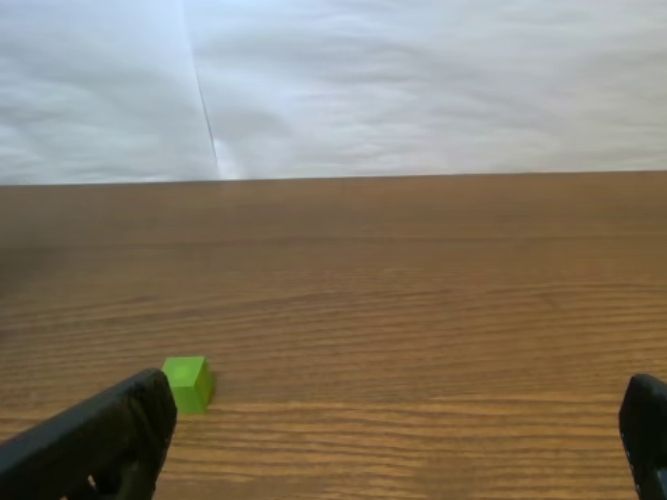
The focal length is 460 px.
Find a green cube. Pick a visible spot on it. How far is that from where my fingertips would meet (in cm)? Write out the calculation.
Where the fingertips would meet: pixel (396, 397), depth ≈ 9.9 cm
Green cube: pixel (187, 370), depth ≈ 30.4 cm
Ahead = object depth - fingertip depth = 30.4 - 9.9 = 20.5 cm
Right of the fingertips ≈ -13.8 cm
Down from the fingertips ≈ 4.5 cm
Distance = sqrt(ahead^2 + right^2 + down^2) = sqrt(20.5^2 + (-13.8)^2 + 4.5^2) = 25.1 cm
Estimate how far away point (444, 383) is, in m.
0.322
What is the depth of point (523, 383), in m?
0.321
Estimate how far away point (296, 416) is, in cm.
30.0
